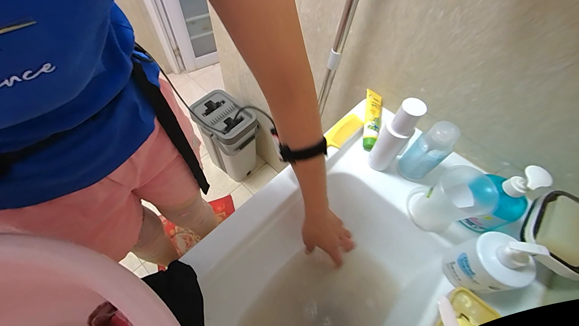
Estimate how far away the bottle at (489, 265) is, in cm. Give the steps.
Opposite edges: (442, 267), (549, 254)
Physical span ~ 17.4 cm
Span in pixels = sqrt((549 - 442)**2 + (267 - 254)**2) = 108 px
Focal length ~ 240 px
Depth = focal length * physical span / span in pixels = 240 * 17.4 / 108 = 38.7 cm
